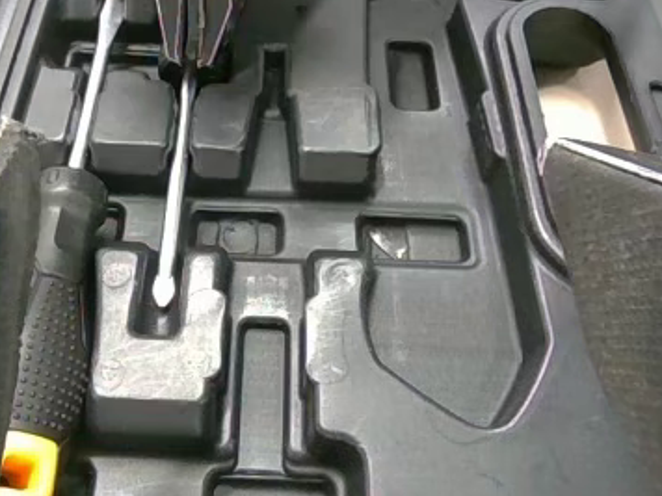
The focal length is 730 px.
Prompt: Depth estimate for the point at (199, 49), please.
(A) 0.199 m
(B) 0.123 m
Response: (A)

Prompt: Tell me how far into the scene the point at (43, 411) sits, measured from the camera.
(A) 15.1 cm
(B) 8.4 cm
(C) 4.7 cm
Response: (A)

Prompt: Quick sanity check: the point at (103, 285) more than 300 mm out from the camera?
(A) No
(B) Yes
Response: (A)

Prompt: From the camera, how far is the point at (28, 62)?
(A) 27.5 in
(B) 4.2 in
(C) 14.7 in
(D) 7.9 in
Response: (D)

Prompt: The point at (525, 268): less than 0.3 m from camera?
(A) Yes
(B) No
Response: (A)

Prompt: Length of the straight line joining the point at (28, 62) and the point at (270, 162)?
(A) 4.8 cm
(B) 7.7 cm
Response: (B)

